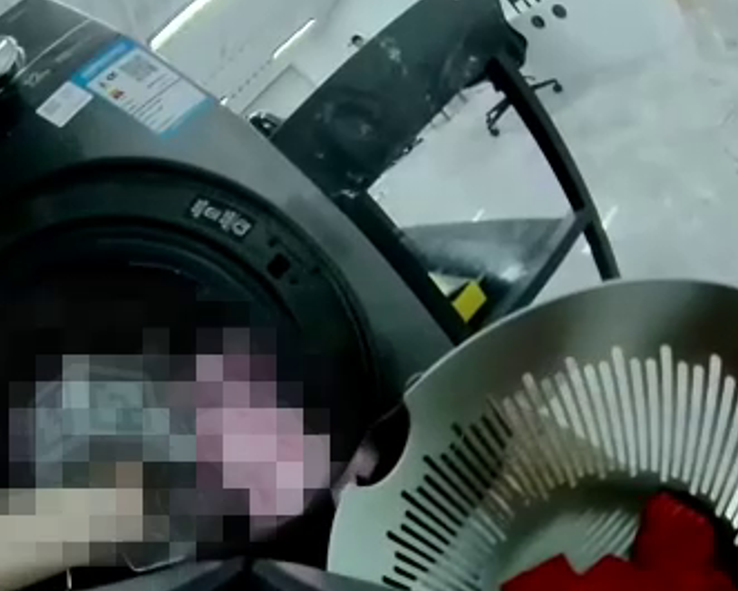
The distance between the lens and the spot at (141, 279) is 24 cm.
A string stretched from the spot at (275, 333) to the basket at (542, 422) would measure 28 cm.
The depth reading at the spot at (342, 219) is 34 cm.
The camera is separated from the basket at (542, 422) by 33 cm.
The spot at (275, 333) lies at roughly 30 cm from the camera.
